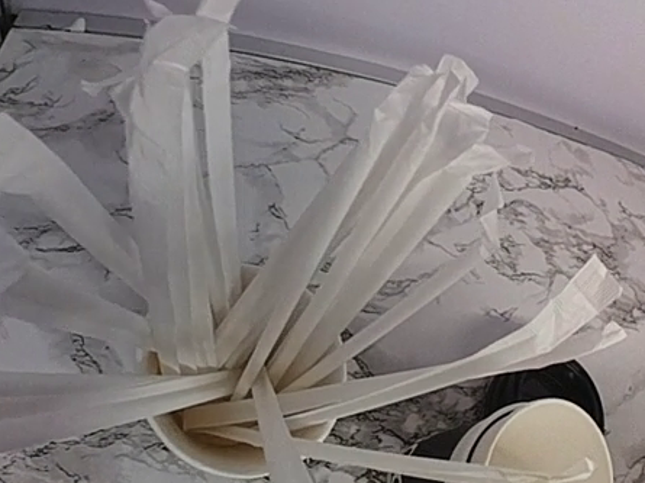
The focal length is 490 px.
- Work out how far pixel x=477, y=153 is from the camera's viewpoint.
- 0.128 meters.
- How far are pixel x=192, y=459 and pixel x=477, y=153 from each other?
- 0.148 meters.
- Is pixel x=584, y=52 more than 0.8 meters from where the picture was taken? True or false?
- False.
